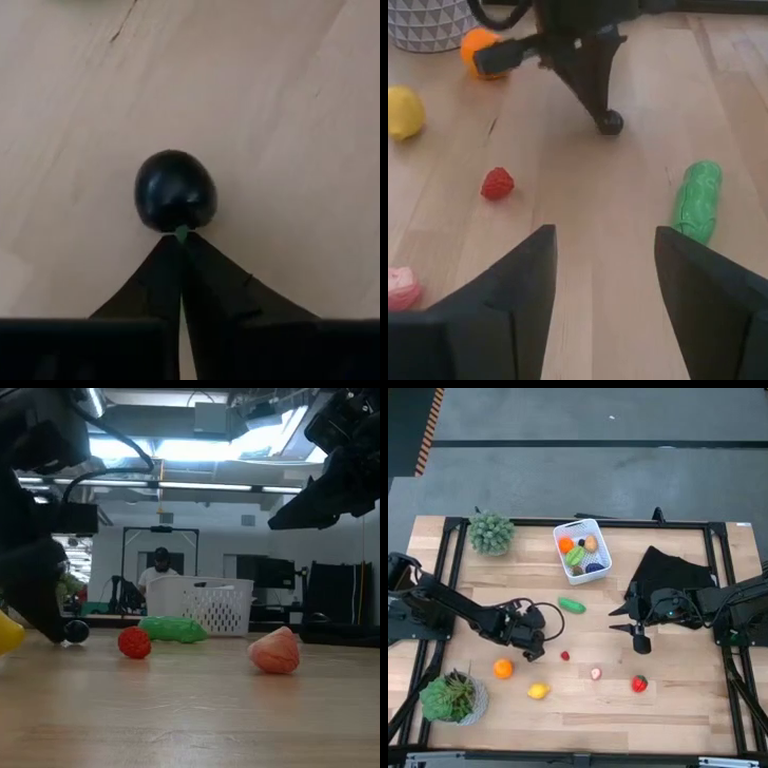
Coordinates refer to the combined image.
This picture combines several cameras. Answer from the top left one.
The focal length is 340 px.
A grasp on the dark round fruit @ [175, 190] requires a jaw opening of about two centimetres.
Measured from the camera, the dark round fruit @ [175, 190] is nine centimetres away.
